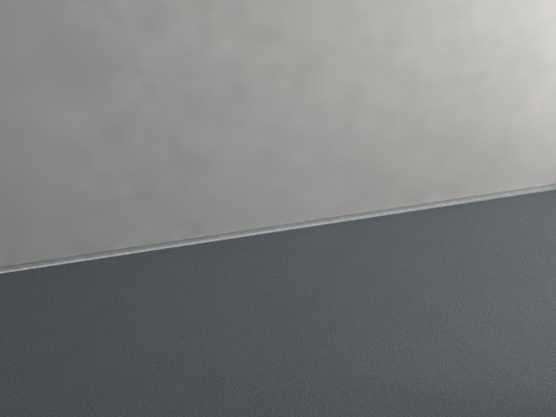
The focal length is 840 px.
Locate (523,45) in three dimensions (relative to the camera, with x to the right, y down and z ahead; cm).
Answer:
(152, -102, 516)

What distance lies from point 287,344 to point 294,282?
1.96 ft

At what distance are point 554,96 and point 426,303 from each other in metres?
1.80

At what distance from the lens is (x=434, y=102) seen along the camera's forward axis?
5.22 m

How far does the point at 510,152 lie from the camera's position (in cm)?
547

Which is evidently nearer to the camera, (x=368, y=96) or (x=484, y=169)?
(x=368, y=96)

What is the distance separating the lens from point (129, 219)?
5.18 meters

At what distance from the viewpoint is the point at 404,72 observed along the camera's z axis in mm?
5095

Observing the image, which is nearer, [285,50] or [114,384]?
[114,384]

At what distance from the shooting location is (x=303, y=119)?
5.11 m

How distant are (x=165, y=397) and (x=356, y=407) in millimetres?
896

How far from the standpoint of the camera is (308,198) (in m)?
5.34

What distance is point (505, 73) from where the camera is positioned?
17.1 ft

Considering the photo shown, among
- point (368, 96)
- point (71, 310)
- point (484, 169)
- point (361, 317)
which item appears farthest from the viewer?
point (484, 169)

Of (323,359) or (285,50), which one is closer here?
(323,359)

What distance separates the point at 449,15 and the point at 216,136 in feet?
5.13

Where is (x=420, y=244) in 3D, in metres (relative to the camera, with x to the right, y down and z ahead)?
(0.87, 0.22, 5.09)

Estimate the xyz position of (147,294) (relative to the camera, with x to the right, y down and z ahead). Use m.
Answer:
(-0.73, 0.49, 4.80)

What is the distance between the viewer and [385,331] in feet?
14.1

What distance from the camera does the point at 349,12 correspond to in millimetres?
4876

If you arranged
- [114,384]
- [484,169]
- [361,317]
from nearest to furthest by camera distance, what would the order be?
[114,384] < [361,317] < [484,169]

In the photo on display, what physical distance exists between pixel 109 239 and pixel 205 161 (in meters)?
0.76

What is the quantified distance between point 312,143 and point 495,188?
1.33 metres
